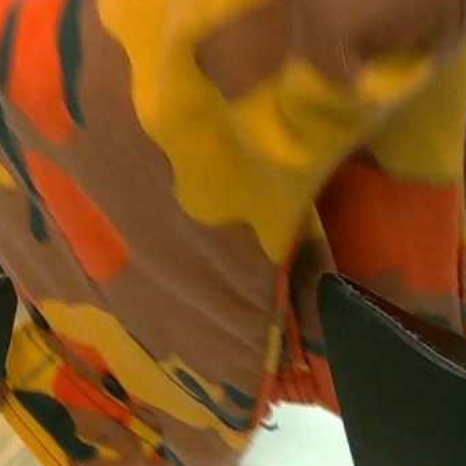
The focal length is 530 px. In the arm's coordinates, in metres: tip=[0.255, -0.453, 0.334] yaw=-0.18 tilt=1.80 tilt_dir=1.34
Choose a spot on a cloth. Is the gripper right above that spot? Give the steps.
Cloth: at (194, 139)
Where the gripper would land: (190, 366)
Error right in the image ≈ 0.018 m
Error up in the image ≈ -0.001 m
Image right, in the arm's axes = (cos(yaw), sin(yaw)) = (cos(-0.18), sin(-0.18)) = (0.984, -0.179)
Image up, in the arm's axes = (-sin(yaw), cos(yaw)) = (0.179, 0.984)
Move = error right × image right + error up × image up = 0.018 × (0.984, -0.179) + (-0.001) × (0.179, 0.984) = (0.018, -0.004) m
Goal = tip + move = (0.255, -0.453) + (0.018, -0.004) = (0.273, -0.457) m
Length of the move = √(0.018² + (-0.004)²) = 0.018 m
Lined up (within 0.02 m)? 0.018 < 0.02, so yes
